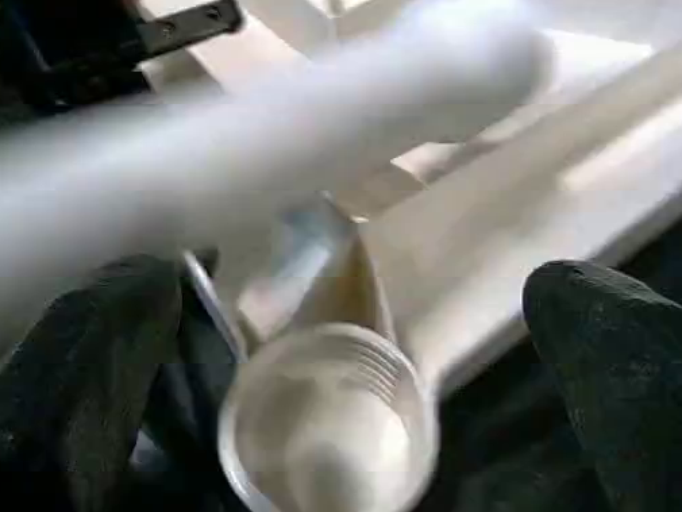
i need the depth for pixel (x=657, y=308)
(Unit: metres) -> 0.074 m
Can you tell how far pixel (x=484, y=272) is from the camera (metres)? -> 0.218 m
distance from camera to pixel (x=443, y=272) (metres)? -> 0.218 m
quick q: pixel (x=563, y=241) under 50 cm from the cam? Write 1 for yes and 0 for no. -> 1
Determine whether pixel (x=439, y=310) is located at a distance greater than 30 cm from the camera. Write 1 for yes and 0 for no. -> 0
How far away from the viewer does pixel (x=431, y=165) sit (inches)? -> 10.3 in
